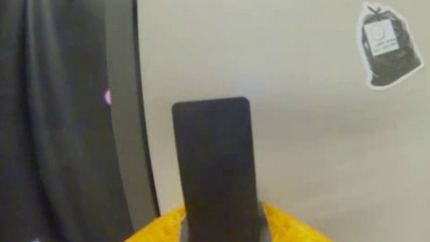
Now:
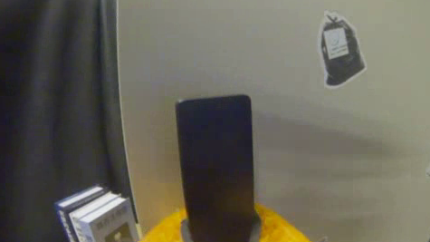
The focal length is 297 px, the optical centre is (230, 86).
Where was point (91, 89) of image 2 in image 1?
[16, 109]
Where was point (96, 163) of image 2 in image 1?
[30, 198]
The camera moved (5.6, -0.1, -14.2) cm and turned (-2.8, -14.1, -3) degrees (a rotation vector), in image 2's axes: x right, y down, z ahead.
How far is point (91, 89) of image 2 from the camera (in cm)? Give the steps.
Match in image 1: (16, 109)
Lens distortion: too large to triangulate
Depth by eye ~ 95.1 cm
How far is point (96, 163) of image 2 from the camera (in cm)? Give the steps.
Match in image 1: (30, 198)
Lens distortion: too large to triangulate
Depth by eye ~ 93.3 cm
